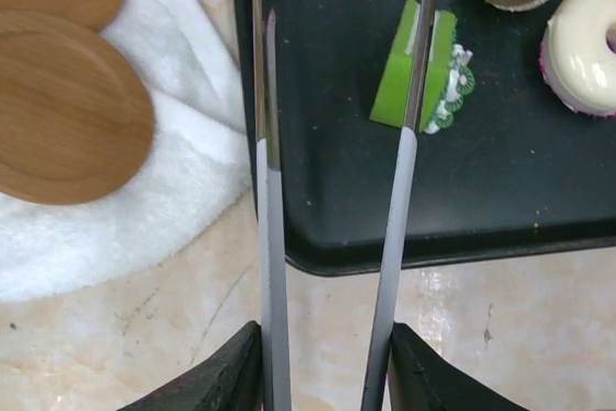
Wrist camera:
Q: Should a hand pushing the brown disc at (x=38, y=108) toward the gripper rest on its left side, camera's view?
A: yes
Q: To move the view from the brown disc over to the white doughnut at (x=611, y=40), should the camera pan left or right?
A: right
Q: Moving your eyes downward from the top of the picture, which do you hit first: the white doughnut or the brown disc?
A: the white doughnut
